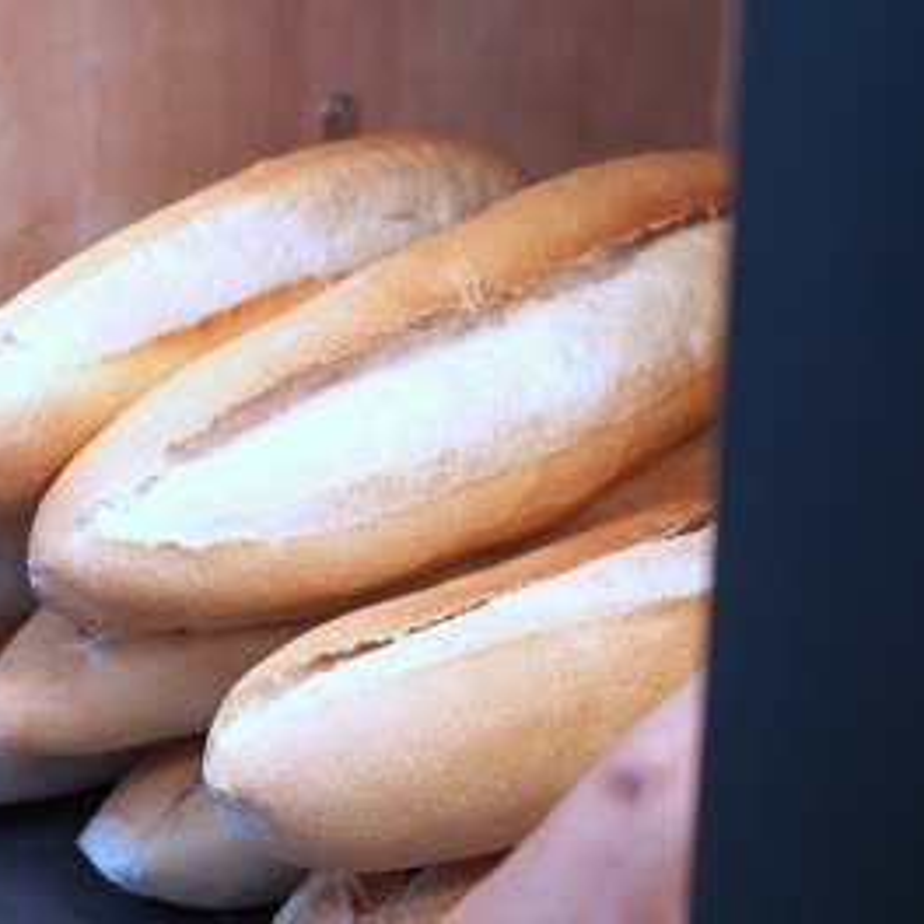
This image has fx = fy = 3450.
estimated depth of the baguette at pixel [407, 414]: 116 cm
the baguette at pixel [407, 414] physical width: 10 cm
